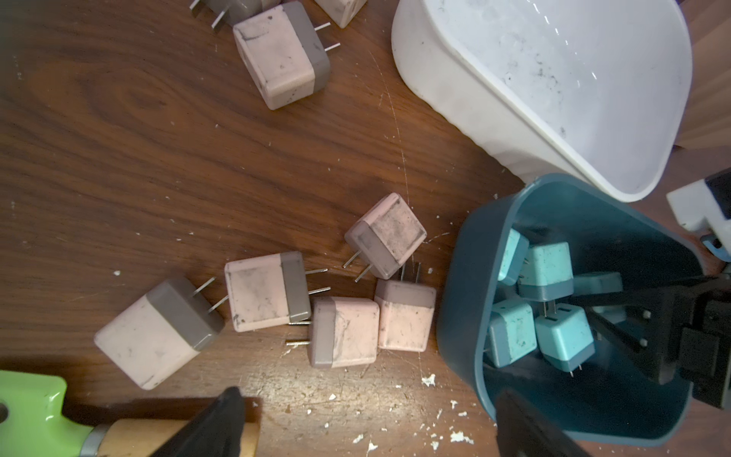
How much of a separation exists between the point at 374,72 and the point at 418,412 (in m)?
0.260

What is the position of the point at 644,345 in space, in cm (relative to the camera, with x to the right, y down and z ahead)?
(21.1, 7.3, 19.3)

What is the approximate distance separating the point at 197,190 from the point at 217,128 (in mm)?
40

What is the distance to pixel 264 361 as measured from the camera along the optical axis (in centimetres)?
17.8

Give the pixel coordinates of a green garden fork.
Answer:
[31, 411]

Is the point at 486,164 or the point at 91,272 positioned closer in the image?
the point at 91,272

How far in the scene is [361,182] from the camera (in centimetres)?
19.7

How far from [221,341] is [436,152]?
20.9cm

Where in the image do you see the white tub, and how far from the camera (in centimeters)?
[455,91], 17.3 centimeters

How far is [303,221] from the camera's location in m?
0.184

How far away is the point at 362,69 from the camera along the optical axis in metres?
0.195

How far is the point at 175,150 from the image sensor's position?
0.159 metres

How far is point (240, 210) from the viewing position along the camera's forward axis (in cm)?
17.1

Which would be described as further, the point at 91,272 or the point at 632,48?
the point at 632,48

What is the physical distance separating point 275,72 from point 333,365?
0.567 feet

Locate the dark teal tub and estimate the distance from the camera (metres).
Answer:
(458, 277), 0.188 metres

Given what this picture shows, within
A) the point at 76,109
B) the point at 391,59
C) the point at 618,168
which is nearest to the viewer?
the point at 76,109

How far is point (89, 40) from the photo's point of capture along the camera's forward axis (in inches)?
5.72

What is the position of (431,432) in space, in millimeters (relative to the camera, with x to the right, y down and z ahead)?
(57, 153, 221)

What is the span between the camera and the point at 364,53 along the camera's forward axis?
0.195 m
